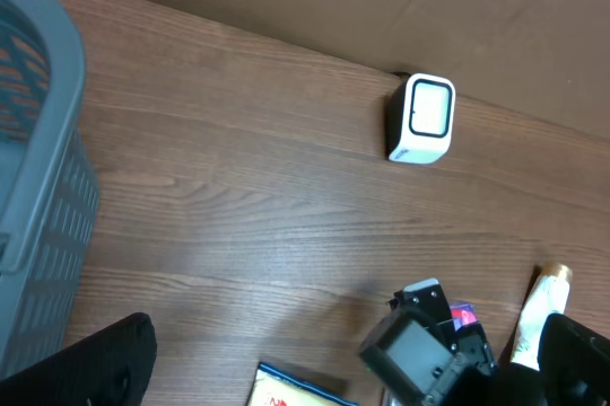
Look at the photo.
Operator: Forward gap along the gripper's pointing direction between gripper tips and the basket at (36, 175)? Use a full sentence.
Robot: The along-axis distance from the fingertips to the basket works out to 0.117 meters.
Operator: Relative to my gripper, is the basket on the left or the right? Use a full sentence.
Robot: Horizontally, the basket is offset from the gripper to the left.
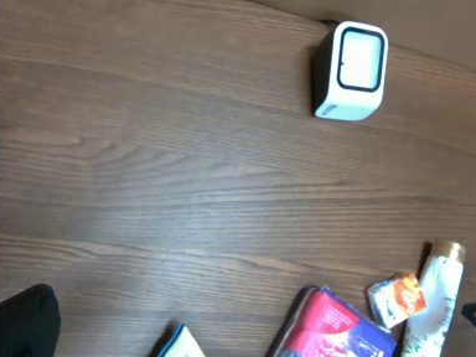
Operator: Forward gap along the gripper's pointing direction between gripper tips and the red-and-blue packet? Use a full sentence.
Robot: The along-axis distance from the fingertips to the red-and-blue packet works out to 0.261 meters.
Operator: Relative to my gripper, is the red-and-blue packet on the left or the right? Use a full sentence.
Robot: Horizontally, the red-and-blue packet is offset from the gripper to the right.
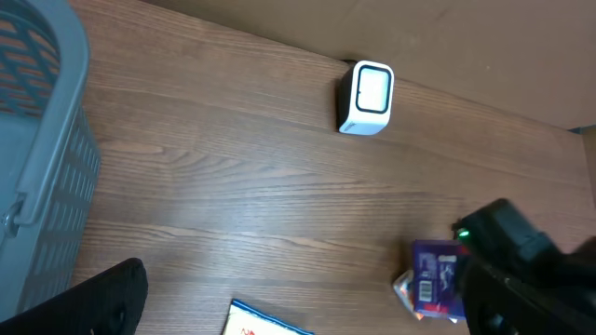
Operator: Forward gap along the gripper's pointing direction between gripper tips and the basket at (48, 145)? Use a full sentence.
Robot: The along-axis distance from the fingertips to the basket works out to 0.116 meters.
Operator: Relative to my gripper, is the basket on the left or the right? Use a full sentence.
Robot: Horizontally, the basket is offset from the gripper to the left.
